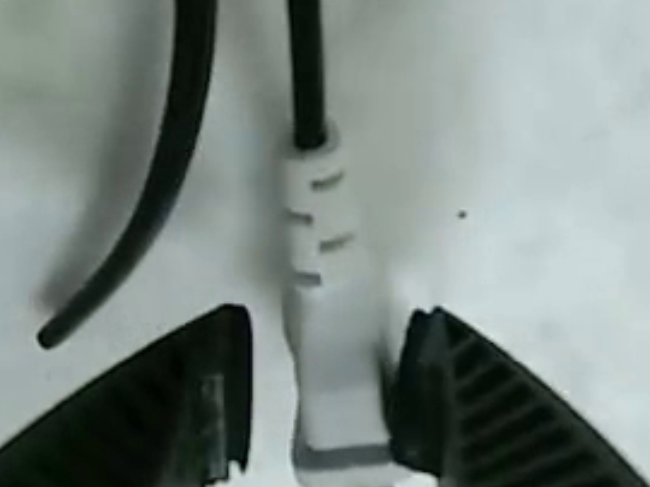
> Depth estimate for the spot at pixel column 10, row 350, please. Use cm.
Around 14.2 cm.
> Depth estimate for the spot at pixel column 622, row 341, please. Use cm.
Around 13.6 cm.
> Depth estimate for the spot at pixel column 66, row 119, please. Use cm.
Around 12.1 cm.
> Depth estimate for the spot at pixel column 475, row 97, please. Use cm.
Around 11.8 cm.
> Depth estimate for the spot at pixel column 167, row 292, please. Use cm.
Around 13.6 cm.
